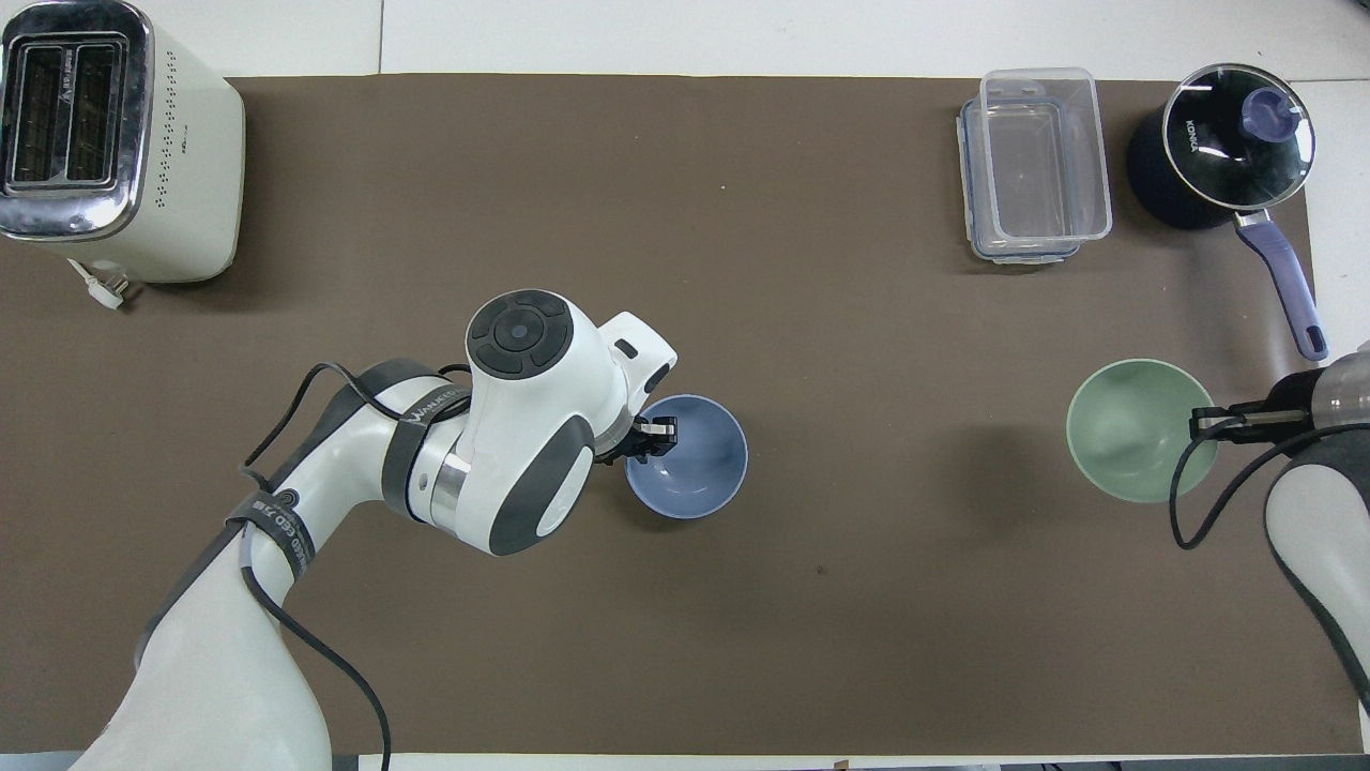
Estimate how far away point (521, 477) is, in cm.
47.4
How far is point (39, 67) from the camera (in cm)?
73.7
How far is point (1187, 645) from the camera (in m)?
0.820
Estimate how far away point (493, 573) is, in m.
0.838
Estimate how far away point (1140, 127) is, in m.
0.884
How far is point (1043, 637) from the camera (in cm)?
82.1
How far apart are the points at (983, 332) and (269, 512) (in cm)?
75.3
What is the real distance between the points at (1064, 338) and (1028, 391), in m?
0.078
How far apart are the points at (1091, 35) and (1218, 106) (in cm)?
17.0
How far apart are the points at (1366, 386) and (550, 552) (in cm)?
72.5
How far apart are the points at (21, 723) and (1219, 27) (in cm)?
162.5
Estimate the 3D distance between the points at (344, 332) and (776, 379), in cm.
51.2
